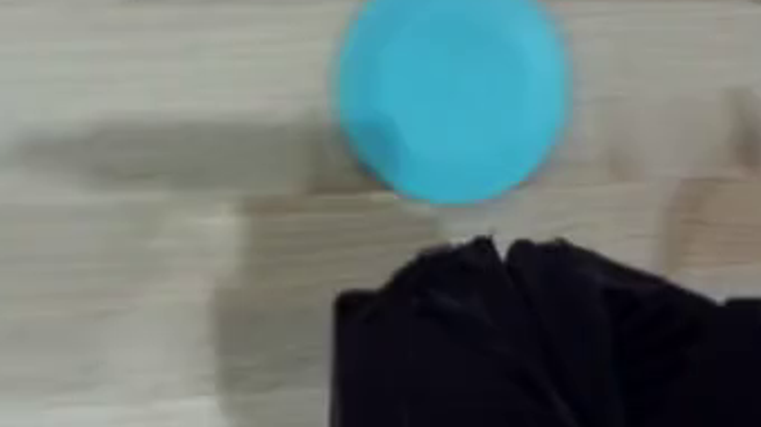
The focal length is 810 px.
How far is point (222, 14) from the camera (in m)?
0.39
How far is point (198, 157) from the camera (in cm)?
38.2
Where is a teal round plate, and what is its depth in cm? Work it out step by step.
Pixel: (453, 65)
Endpoints: (336, 83), (569, 83)
Size in the image = 569 - 336 = 233 px
True size ≈ 11.5 cm
Depth = focal length × true size / size in the image = 810 × 11.5 / 233 = 40.0 cm
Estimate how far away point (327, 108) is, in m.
0.39
